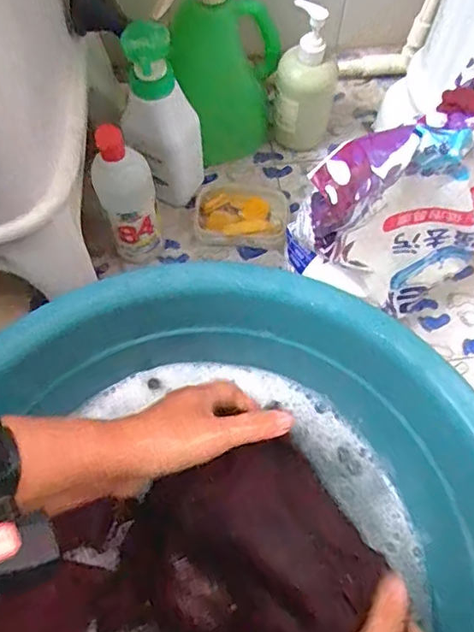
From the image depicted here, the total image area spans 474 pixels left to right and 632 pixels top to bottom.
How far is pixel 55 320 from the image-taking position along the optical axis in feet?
1.543

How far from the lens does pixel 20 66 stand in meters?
0.377

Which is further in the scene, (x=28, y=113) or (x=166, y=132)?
(x=166, y=132)

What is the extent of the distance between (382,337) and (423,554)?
0.208m

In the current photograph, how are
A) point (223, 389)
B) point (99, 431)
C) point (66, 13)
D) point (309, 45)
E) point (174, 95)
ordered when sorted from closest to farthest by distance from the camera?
point (99, 431), point (223, 389), point (66, 13), point (174, 95), point (309, 45)

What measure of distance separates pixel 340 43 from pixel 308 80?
0.196 meters

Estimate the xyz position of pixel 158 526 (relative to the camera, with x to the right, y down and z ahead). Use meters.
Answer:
(-0.069, 0.185, 0.512)

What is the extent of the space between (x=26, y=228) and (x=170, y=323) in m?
0.150

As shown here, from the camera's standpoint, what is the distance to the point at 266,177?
29.19 inches

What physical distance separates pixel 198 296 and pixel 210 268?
0.094 feet

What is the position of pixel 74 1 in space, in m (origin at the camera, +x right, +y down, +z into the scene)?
(-0.152, -0.295, 0.505)

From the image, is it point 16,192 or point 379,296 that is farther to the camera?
point 379,296

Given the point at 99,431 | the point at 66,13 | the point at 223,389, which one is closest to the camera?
the point at 99,431

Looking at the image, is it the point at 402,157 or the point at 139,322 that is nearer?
the point at 402,157

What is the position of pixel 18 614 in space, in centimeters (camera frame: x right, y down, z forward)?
(-17.7, 24.1, 47.3)

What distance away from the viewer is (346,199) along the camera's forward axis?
384 mm

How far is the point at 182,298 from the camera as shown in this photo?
487mm

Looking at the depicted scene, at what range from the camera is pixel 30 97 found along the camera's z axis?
41.5cm

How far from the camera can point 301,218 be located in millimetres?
521

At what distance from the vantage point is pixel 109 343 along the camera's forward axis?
1.665 ft

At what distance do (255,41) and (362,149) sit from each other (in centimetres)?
44.6

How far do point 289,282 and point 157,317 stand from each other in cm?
12.3

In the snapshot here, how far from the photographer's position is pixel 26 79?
39.3 centimetres
